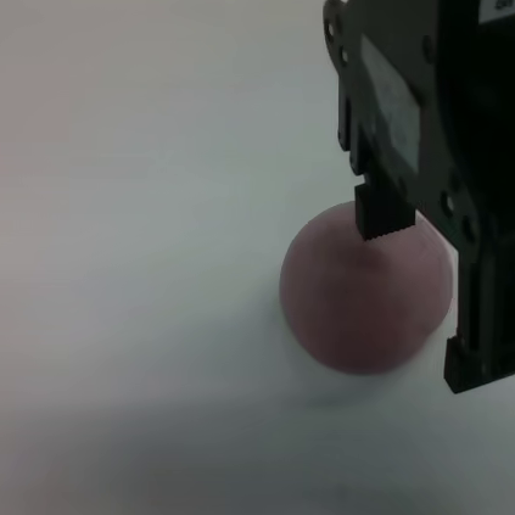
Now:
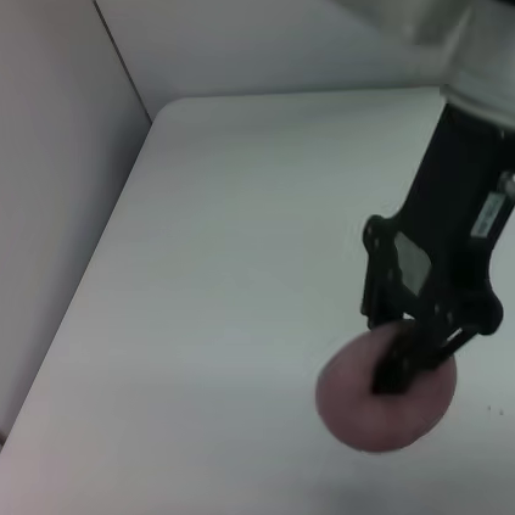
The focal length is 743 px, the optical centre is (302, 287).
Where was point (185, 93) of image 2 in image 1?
out of view
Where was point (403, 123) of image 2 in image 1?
out of view
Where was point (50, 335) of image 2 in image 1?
out of view
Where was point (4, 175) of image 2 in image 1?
out of view
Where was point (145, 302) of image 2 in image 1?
out of view
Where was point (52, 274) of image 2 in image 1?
out of view
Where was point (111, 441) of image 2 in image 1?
out of view
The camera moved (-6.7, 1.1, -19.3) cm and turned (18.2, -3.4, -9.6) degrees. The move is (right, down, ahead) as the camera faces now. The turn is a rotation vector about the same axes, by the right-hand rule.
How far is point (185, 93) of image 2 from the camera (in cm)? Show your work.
Same point in image 1: out of view, so can't triangulate
Depth by eye ≈ 83.5 cm
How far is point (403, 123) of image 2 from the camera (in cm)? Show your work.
Same point in image 1: out of view, so can't triangulate
Depth by eye ≈ 71.1 cm
